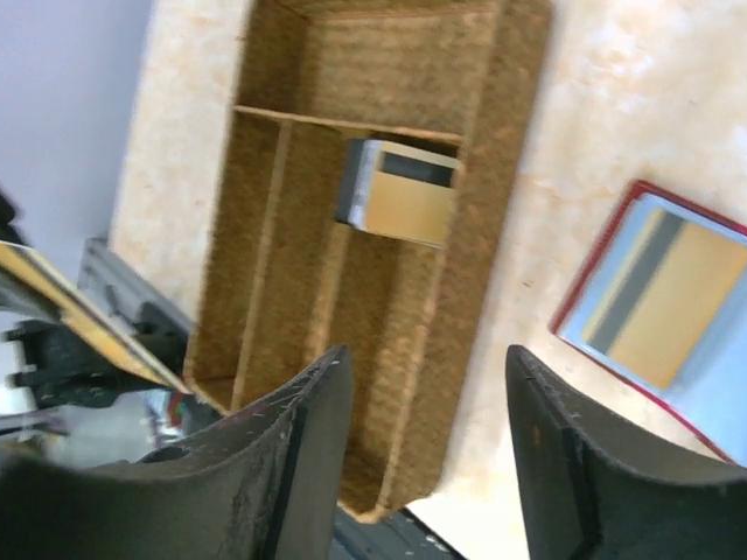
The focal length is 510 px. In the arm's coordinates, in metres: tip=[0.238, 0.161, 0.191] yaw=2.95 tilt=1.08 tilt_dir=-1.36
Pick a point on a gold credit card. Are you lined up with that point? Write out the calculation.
Gold credit card: pixel (11, 256)
Where the gripper would land, going straight down: (608, 339)
Error right in the picture ≈ -0.157 m
Error up in the picture ≈ 0.033 m
Picture right, in the arm's axes = (cos(yaw), sin(yaw)) = (cos(2.95), sin(2.95)) = (-0.982, 0.190)
Picture up, in the arm's axes = (-sin(yaw), cos(yaw)) = (-0.190, -0.982)
Move = error right × picture right + error up × picture up = -0.157 × (-0.982, 0.190) + 0.033 × (-0.190, -0.982) = (0.148, -0.062) m
New position = tip + move = (0.238, 0.161) + (0.148, -0.062) = (0.386, 0.099) m
Length of the move = √(0.148² + (-0.062)²) = 0.160 m
Lined up (within 0.02 m)? 0.160 ≥ 0.02, so no
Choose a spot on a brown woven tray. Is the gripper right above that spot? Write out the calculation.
Brown woven tray: pixel (410, 70)
Where the gripper would land, going straight down: (608, 339)
Error right in the picture ≈ -0.150 m
Error up in the picture ≈ 0.202 m
Picture right, in the arm's axes = (cos(yaw), sin(yaw)) = (cos(2.95), sin(2.95)) = (-0.982, 0.190)
Picture up, in the arm's axes = (-sin(yaw), cos(yaw)) = (-0.190, -0.982)
Move = error right × picture right + error up × picture up = -0.150 × (-0.982, 0.190) + 0.202 × (-0.190, -0.982) = (0.109, -0.227) m
New position = tip + move = (0.238, 0.161) + (0.109, -0.227) = (0.347, -0.066) m
Length of the move = √(0.109² + (-0.227)²) = 0.252 m
Lined up (within 0.02 m)? 0.252 ≥ 0.02, so no
